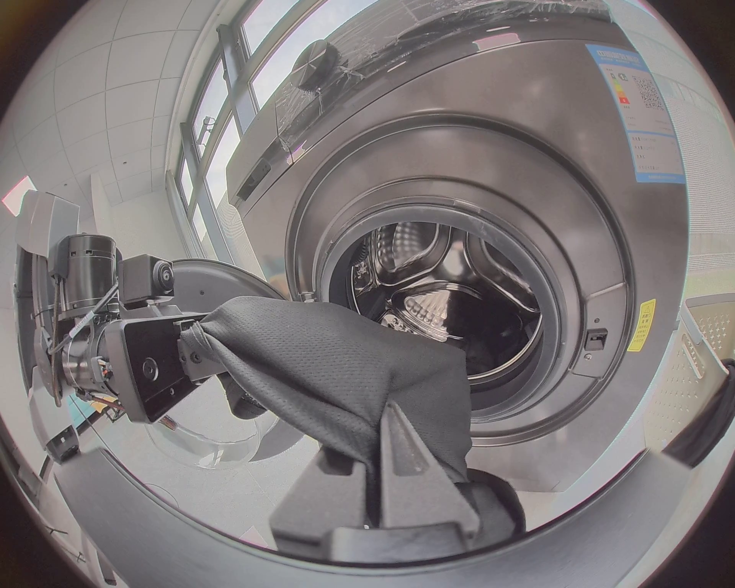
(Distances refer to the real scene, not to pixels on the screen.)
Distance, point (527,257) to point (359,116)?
about 193 mm

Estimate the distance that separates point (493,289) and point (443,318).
about 172 mm

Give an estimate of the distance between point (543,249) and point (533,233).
about 16 mm

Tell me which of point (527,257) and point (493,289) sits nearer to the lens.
point (527,257)

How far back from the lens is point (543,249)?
about 127 mm

